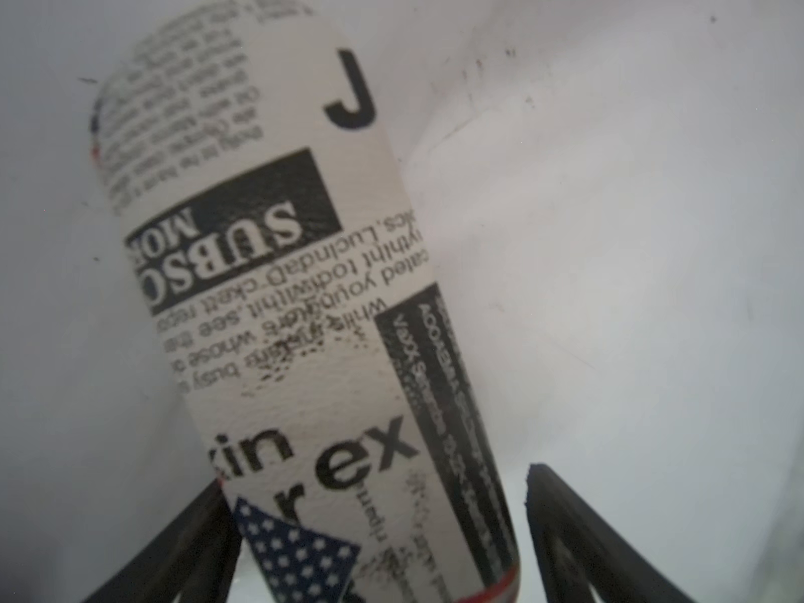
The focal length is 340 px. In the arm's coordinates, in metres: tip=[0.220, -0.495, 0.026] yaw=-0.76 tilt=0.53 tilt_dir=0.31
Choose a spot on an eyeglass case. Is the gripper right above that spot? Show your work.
Eyeglass case: at (307, 313)
Where the gripper would land: (389, 485)
Error right in the picture ≈ -0.024 m
Error up in the picture ≈ 0.048 m
Picture right, in the arm's axes = (cos(yaw), sin(yaw)) = (cos(-0.76), sin(-0.76)) = (0.725, -0.689)
Picture up, in the arm's axes = (-sin(yaw), cos(yaw)) = (0.689, 0.725)
Move = error right × picture right + error up × picture up = -0.024 × (0.725, -0.689) + 0.048 × (0.689, 0.725) = (0.016, 0.051) m
Goal = tip + move = (0.220, -0.495) + (0.016, 0.051) = (0.236, -0.444) m
Distance to move = √(0.016² + 0.051²) = 0.053 m
Lined up (within 0.02 m)? 0.053 ≥ 0.02, so no
